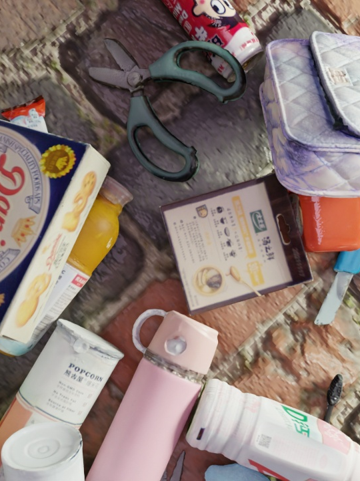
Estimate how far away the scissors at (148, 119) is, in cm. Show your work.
Opposite edges: (88, 74), (245, 74)
Physical size across the view ≈ 16.0 cm
Size in the image = 245 - 88 = 157 px
Focal length ≈ 610 px
Depth = focal length · physical size / size in the image = 610 · 16.0 / 157 = 62.2 cm
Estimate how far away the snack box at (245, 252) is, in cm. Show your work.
Opposite edges: (174, 260), (298, 225)
Physical size across the view ≈ 12.8 cm
Size in the image = √((298 - 174)² + (260 - 225)²) = 129 px
Depth = focal length · physical size / size in the image = 610 · 12.8 / 129 = 60.5 cm
